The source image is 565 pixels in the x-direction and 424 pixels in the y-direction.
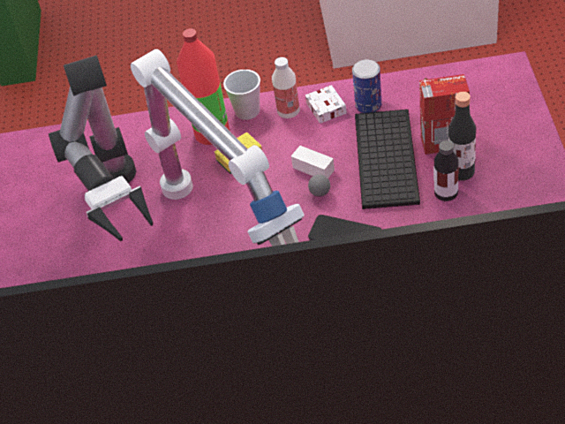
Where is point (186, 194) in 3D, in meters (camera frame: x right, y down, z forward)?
(-0.222, -0.040, 2.453)

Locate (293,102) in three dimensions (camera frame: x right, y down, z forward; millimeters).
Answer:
(27, -267, 2561)

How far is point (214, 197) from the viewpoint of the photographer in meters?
2.45

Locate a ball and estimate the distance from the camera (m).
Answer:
(319, 185), 2.374 m

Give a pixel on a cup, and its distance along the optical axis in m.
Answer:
(244,93), 2.527 m

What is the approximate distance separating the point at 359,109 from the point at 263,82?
132.8cm

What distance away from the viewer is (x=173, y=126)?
2.33 meters

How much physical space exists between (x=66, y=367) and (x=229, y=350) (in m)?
0.33

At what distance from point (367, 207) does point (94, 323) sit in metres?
0.69

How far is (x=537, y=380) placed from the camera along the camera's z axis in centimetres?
233.4

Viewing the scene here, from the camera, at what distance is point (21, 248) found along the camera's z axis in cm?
241.0

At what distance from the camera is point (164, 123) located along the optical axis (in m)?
2.29

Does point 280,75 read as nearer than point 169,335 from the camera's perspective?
No

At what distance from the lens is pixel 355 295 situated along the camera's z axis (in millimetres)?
2035

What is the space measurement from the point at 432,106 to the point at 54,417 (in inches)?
41.81

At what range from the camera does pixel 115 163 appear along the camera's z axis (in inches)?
97.16

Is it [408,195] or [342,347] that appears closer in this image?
[342,347]

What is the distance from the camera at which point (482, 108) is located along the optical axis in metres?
2.54
